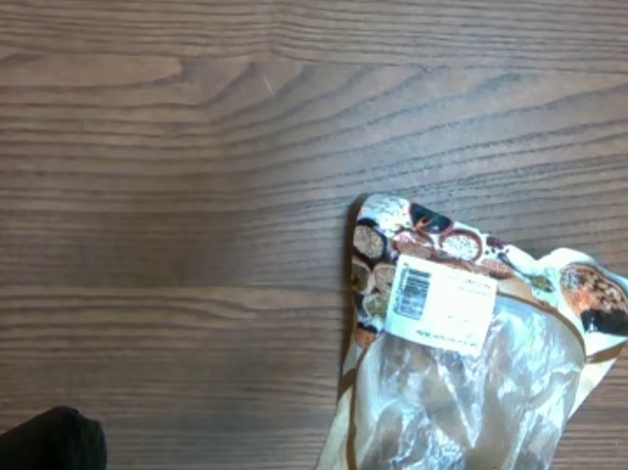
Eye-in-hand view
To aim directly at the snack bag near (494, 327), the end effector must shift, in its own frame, down.
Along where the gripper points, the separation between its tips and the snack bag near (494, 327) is 15.5 centimeters.
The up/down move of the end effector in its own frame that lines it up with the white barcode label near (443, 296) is 6.9 centimeters down.
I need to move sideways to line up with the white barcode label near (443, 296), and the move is 3.6 centimeters to the right.
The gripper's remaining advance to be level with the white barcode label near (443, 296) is 16.1 centimeters.
